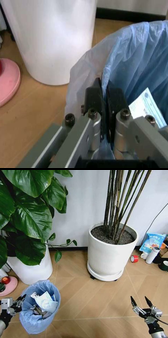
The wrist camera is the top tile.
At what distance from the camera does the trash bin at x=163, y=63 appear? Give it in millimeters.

around 193 mm

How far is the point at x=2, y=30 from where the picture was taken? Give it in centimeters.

around 71.6 cm

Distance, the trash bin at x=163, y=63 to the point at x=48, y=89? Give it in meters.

around 0.453 m

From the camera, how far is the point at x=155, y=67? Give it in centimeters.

around 20.0 cm

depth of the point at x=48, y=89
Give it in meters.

around 0.525 m

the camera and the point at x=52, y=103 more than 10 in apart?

yes

